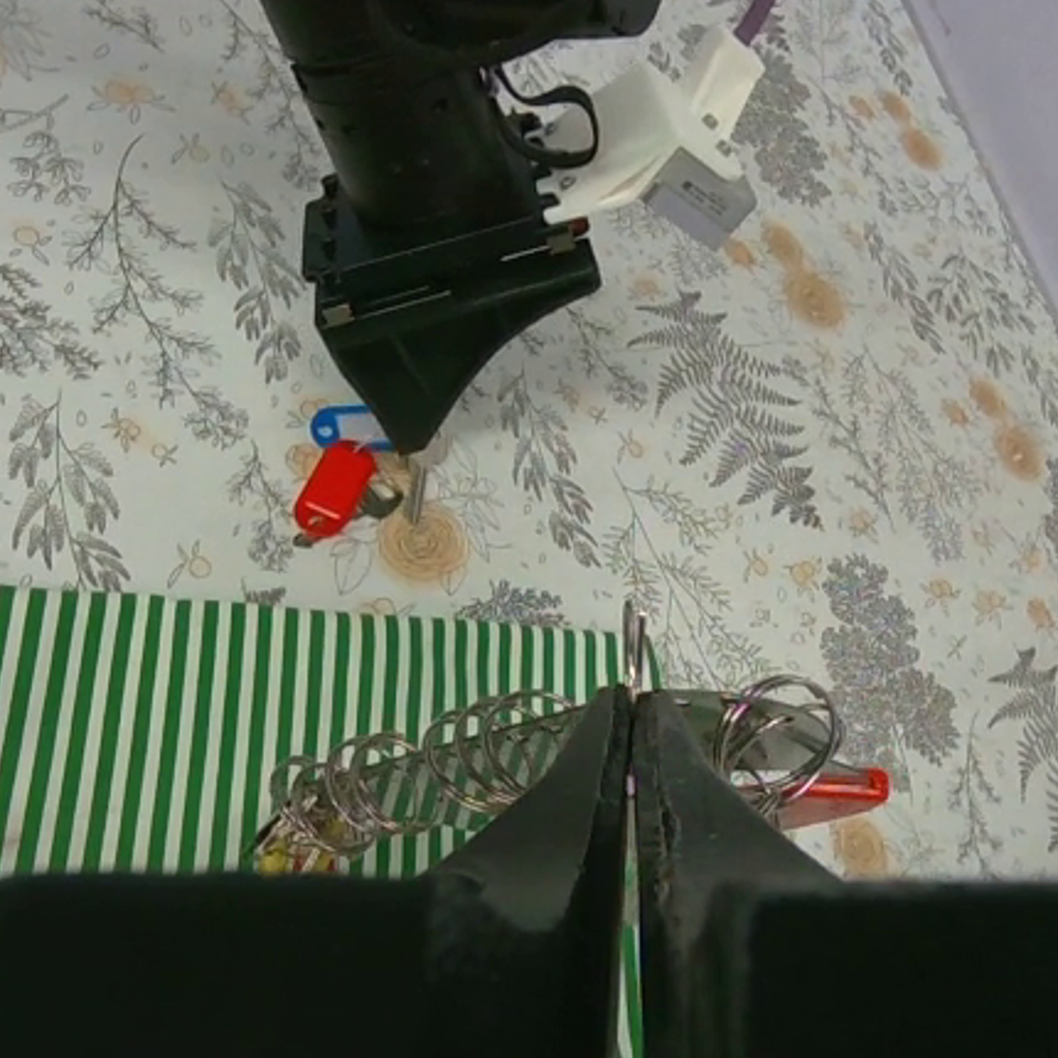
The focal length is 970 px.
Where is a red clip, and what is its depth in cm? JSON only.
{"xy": [328, 500], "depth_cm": 39.7}
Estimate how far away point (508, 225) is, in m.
0.318
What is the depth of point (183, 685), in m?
0.350
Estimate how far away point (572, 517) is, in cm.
45.9
